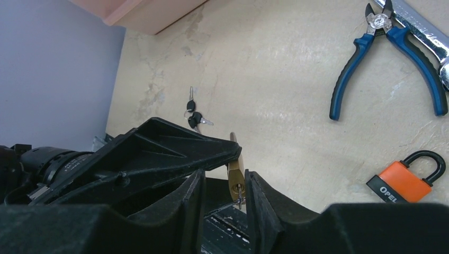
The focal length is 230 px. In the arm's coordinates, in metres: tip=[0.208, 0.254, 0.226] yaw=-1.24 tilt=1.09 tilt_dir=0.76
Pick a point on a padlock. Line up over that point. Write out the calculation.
Padlock: at (235, 170)
Spot straight below the gripper: (238, 170)
Offset right in the image: about -0.002 m
Offset up in the image: about 0.000 m
Image right, in the arm's axes = (cos(yaw), sin(yaw)) = (cos(-1.24), sin(-1.24)) = (0.325, -0.946)
Image up, in the arm's axes = (-sin(yaw), cos(yaw)) = (0.946, 0.325)
Move = offset right * image right + offset up * image up = -0.002 * (0.325, -0.946) + 0.000 * (0.946, 0.325) = (-0.001, 0.002) m
New position = tip + move = (0.208, 0.254) + (-0.001, 0.002) = (0.207, 0.256) m
Distance to move = sqrt((-0.001)^2 + 0.002^2) = 0.002 m
Lined up before the move (within 0.02 m)? 0.002 < 0.02, so yes
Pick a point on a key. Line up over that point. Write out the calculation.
Key: at (240, 200)
Spot straight below the gripper: (238, 170)
Offset right in the image: about -0.008 m
Offset up in the image: about -0.023 m
Image right, in the arm's axes = (cos(yaw), sin(yaw)) = (cos(-1.24), sin(-1.24)) = (0.325, -0.946)
Image up, in the arm's axes = (-sin(yaw), cos(yaw)) = (0.946, 0.325)
Move = offset right * image right + offset up * image up = -0.008 * (0.325, -0.946) + (-0.023) * (0.946, 0.325) = (-0.024, 0.000) m
New position = tip + move = (0.208, 0.254) + (-0.024, 0.000) = (0.184, 0.254) m
Distance to move = sqrt((-0.024)^2 + 0.000^2) = 0.024 m
Lined up before the move (within 0.02 m)? 0.024 >= 0.02, so no
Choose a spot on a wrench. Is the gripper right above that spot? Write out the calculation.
Wrench: at (423, 32)
Spot straight below the gripper: (238, 170)
Offset right in the image: about 0.119 m
Offset up in the image: about 0.147 m
Image right, in the arm's axes = (cos(yaw), sin(yaw)) = (cos(-1.24), sin(-1.24)) = (0.325, -0.946)
Image up, in the arm's axes = (-sin(yaw), cos(yaw)) = (0.946, 0.325)
Move = offset right * image right + offset up * image up = 0.119 * (0.325, -0.946) + 0.147 * (0.946, 0.325) = (0.178, -0.065) m
New position = tip + move = (0.208, 0.254) + (0.178, -0.065) = (0.386, 0.189) m
Distance to move = sqrt(0.178^2 + (-0.065)^2) = 0.189 m
Lined up (within 0.02 m)? 0.189 >= 0.02, so no
